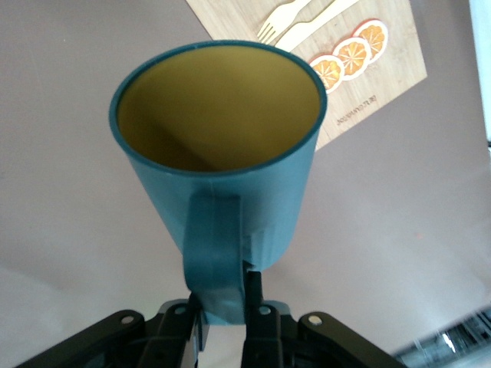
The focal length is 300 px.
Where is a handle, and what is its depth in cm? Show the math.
Pixel: (212, 249)
Edges: (183, 260), (242, 258)
Apparent size = √((242 − 183)² + (260 − 258)²) = 59 px
True size ≈ 1.7 cm
Distance from the camera = focal length × true size ÷ apparent size = 300 × 1.7 ÷ 59 = 8.6 cm
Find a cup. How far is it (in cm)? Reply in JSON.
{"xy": [215, 122], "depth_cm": 16.4}
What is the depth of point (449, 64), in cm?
47.4
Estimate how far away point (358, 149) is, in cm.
53.7
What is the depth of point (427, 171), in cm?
60.6
